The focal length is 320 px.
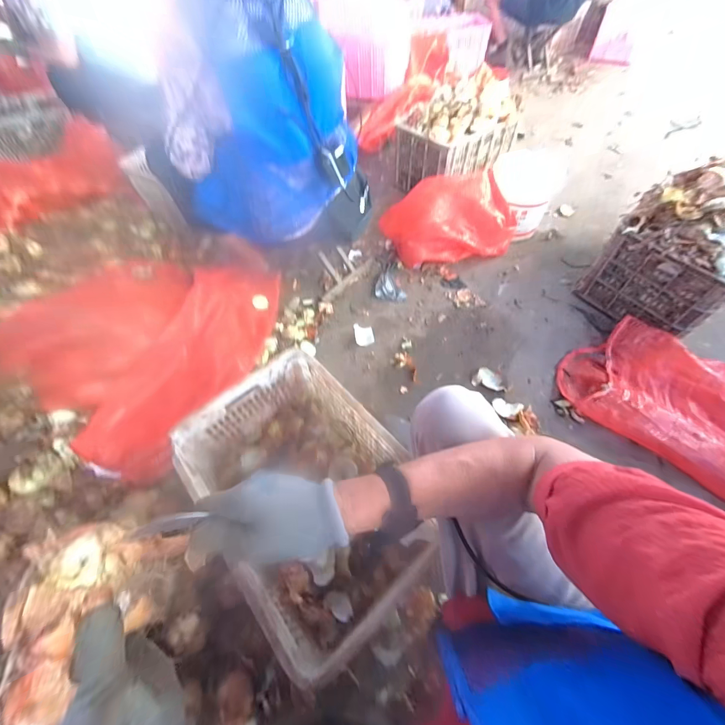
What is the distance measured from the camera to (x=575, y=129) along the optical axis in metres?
1.82

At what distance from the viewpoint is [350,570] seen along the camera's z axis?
2.139 feet

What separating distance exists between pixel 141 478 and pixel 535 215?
1.61m

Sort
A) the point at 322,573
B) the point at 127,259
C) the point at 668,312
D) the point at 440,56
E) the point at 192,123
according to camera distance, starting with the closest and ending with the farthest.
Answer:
the point at 322,573
the point at 192,123
the point at 668,312
the point at 127,259
the point at 440,56

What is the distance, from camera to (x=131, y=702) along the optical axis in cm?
23.8

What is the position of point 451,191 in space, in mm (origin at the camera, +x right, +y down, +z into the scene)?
(323, -624, 1177)

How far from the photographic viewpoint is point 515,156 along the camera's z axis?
62.35 inches

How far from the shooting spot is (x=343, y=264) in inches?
49.22

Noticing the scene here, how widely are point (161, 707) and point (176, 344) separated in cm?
85.3

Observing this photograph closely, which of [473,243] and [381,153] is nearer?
[473,243]

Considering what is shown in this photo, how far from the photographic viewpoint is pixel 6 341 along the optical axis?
0.88m

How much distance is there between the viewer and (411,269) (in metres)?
1.25

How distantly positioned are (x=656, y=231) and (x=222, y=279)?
133.3cm

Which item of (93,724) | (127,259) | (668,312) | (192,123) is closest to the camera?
(93,724)

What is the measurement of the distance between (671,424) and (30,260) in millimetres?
2024

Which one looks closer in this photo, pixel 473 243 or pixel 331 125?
pixel 331 125

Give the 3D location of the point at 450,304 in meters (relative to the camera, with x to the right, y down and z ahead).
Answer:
(0.318, -0.211, 1.167)

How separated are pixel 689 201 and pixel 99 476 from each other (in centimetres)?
168.4

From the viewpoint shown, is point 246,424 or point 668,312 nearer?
point 246,424

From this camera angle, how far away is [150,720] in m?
0.24

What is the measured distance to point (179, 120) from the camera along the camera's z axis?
770 millimetres

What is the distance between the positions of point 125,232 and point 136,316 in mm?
617

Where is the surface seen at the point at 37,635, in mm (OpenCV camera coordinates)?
(-225, 189, 223)
